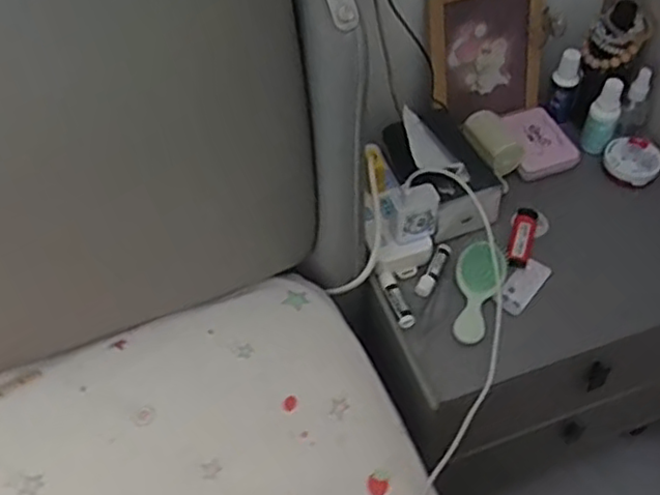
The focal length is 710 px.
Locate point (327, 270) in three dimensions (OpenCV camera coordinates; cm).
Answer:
(-0.2, 2.4, 74.1)

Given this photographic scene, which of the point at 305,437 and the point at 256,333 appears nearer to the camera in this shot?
the point at 305,437

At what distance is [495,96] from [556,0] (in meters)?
0.134

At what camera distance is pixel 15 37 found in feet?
1.680

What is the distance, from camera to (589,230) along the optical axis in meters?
0.837

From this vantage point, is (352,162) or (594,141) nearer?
(352,162)

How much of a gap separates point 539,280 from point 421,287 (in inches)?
5.25

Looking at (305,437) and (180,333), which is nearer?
(305,437)

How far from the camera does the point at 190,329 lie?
2.289ft

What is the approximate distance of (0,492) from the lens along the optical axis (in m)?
0.619

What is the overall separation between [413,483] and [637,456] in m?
0.537

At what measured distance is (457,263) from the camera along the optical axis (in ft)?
2.581

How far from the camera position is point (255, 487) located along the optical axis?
61.0cm

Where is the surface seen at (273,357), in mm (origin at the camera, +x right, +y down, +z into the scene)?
(-54, 105, 678)

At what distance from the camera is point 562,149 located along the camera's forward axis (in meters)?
0.878

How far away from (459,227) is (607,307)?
0.205 metres

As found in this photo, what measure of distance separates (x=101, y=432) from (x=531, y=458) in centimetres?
68.9

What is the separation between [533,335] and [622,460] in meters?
0.300

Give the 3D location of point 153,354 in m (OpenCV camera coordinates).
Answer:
(-0.167, 0.102, 0.683)

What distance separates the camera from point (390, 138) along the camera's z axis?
0.829m

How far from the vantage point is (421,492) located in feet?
1.996

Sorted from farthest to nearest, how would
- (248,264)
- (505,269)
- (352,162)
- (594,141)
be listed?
(594,141) → (505,269) → (248,264) → (352,162)

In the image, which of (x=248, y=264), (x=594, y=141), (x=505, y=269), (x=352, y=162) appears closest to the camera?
(x=352, y=162)
